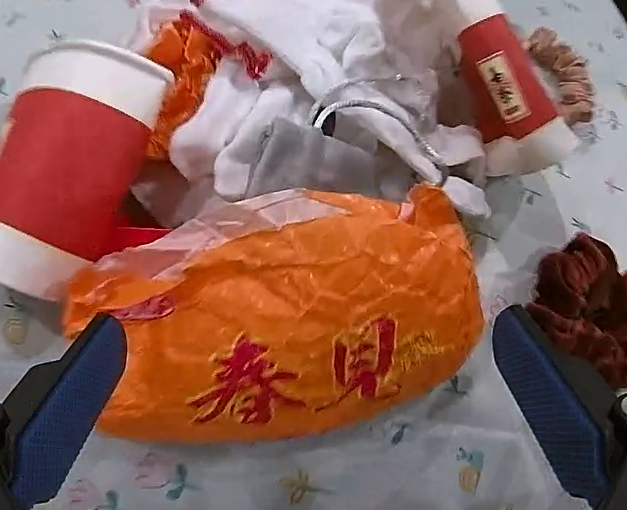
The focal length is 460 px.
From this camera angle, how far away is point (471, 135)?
18.7 centimetres

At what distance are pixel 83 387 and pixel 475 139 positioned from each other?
17.2 centimetres

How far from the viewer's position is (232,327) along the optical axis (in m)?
0.127

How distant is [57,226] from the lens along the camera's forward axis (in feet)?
0.435

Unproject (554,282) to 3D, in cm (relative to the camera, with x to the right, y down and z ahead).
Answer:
(10.5, 1.5, 18.4)

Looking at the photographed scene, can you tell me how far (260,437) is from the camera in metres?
0.148

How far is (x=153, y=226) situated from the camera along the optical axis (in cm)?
17.3

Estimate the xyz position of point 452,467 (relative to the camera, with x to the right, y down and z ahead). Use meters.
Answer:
(0.058, 0.092, 0.177)

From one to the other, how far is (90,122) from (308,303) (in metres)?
0.091

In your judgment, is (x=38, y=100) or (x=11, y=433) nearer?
(x=11, y=433)

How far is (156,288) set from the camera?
0.125 m

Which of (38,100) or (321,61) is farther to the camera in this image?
(321,61)

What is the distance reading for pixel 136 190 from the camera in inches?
6.67

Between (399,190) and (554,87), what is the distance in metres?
0.145

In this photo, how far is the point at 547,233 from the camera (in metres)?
0.216

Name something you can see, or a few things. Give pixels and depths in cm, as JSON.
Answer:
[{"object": "red paper cup", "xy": [63, 163], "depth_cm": 13.3}, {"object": "orange plastic bag", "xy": [273, 283], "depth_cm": 12.8}]

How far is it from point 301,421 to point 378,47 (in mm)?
144

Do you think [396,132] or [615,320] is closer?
[396,132]
